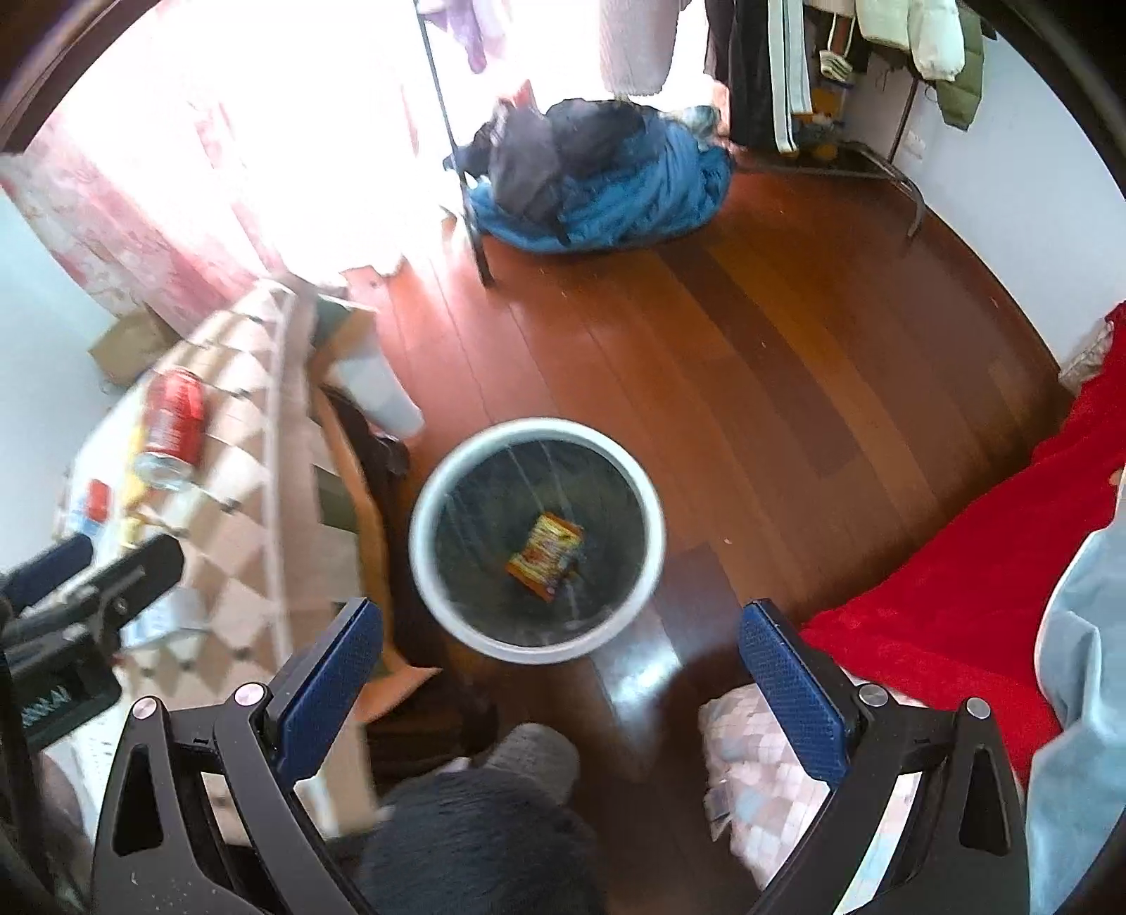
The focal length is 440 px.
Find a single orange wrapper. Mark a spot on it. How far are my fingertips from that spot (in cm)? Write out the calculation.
Where the fingertips would meet: pixel (563, 597), depth ≈ 12.9 cm
Single orange wrapper: pixel (546, 554), depth ≈ 62.4 cm
Ahead = object depth − fingertip depth = 62.4 − 12.9 = 49.5 cm
Right of the fingertips ≈ -2.1 cm
Down from the fingertips ≈ 7.5 cm
Distance = √(ahead² + right² + down²) = √(49.5² + (-2.1)² + 7.5²) = 50.1 cm
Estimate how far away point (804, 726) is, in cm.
6.8
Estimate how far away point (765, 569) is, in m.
0.630
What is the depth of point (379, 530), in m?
0.465
